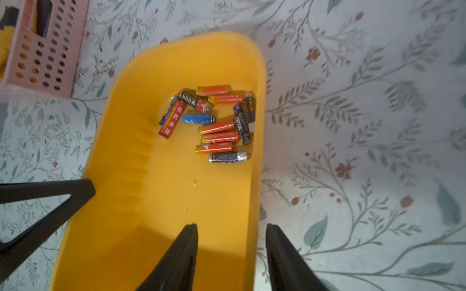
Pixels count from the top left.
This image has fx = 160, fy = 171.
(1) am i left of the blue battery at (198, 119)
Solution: No
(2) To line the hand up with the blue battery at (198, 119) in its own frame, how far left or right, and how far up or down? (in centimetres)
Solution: left: 4.2, then up: 2.2
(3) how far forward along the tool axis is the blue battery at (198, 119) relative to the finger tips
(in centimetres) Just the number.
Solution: 12.8
